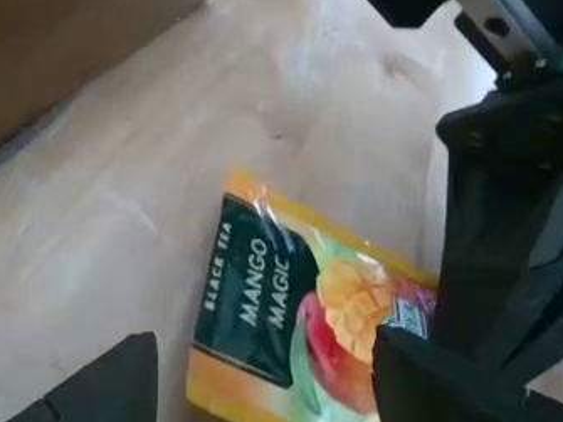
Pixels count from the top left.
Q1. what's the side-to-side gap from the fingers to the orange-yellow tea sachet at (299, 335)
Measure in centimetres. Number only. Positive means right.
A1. +1.2

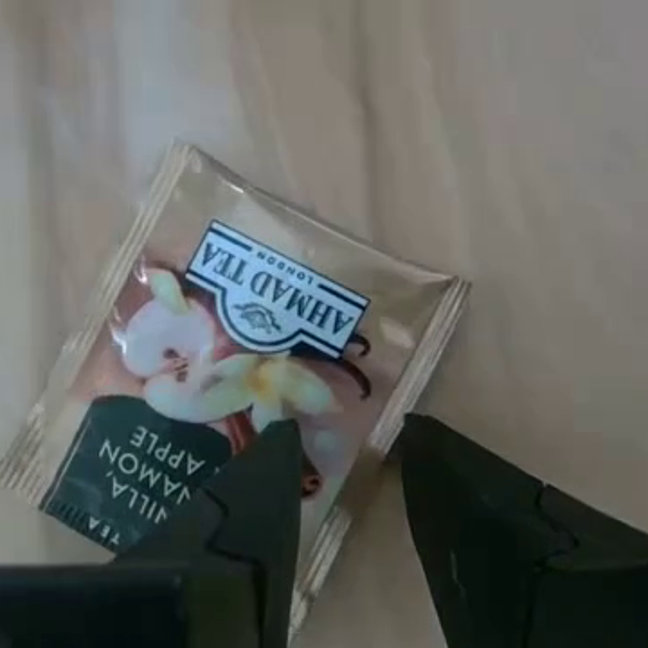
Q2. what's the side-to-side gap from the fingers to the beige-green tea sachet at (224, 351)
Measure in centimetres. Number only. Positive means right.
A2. -2.2

